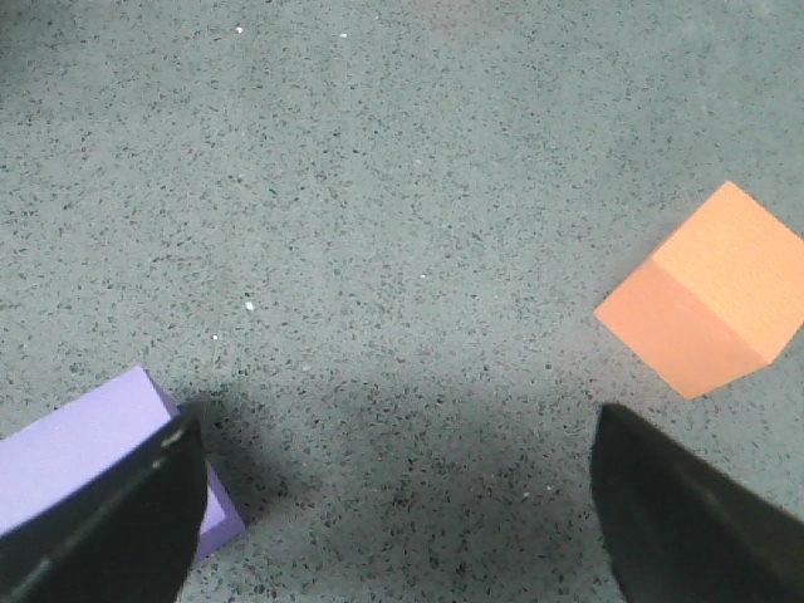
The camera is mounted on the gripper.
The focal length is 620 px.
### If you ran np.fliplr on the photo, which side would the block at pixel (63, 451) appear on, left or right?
right

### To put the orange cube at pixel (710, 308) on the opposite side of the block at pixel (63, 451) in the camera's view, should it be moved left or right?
left

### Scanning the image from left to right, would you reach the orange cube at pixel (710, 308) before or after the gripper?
after

